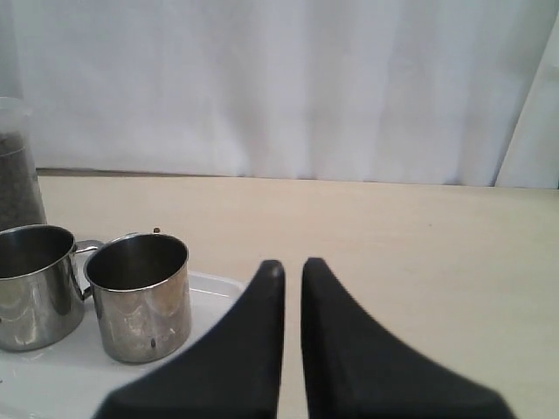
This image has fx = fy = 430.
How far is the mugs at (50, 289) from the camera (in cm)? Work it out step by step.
Actual size ~ 10.5 cm
Edge pixels: (50, 226), (50, 344)
Apparent size = 344 - 226 = 118 px
Depth = focal length * actual size / apparent size = 430 * 10.5 / 118 = 38.3 cm
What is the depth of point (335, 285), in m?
0.100
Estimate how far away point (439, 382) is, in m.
0.059
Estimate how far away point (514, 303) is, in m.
0.450
